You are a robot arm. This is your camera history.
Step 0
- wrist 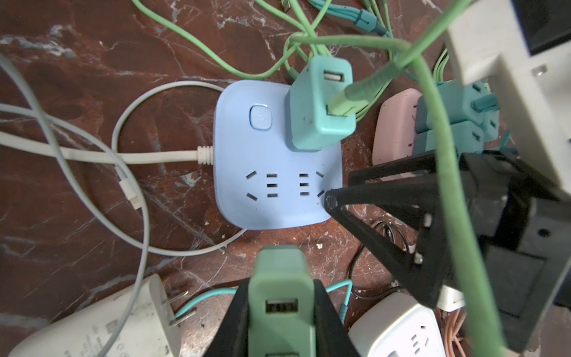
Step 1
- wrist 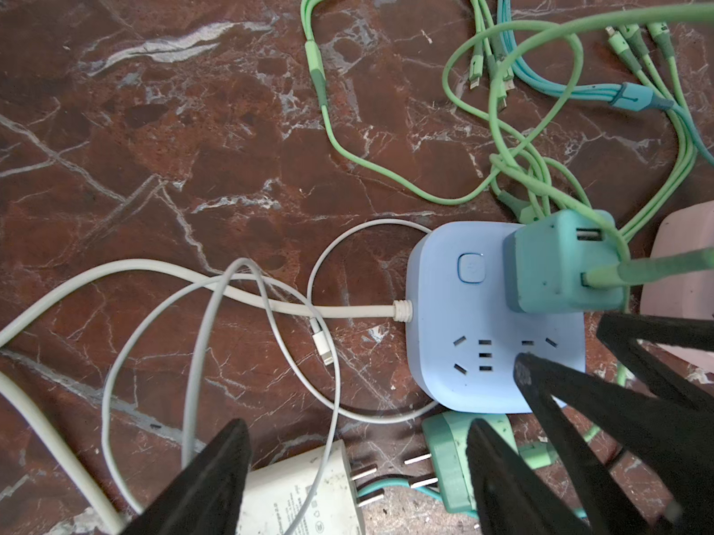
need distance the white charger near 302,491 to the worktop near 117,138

23.0 cm

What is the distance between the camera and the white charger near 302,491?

15.5 cm

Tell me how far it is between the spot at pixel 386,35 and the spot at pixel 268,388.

24.1 cm

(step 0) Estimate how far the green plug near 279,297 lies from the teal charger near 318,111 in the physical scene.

8.4 cm

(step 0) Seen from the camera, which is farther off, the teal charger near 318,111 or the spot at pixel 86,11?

the spot at pixel 86,11

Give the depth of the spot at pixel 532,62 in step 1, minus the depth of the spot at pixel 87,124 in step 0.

9.6 cm

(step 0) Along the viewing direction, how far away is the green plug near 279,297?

7.6 cm

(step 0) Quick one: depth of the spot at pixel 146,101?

14.1 cm

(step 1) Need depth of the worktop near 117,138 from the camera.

19.6 cm

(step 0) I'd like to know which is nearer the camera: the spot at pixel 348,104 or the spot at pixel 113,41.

the spot at pixel 348,104

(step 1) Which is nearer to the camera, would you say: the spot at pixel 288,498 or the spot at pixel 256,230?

the spot at pixel 288,498

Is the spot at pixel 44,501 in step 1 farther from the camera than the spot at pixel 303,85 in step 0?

yes

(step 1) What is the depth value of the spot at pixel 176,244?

19.1 cm

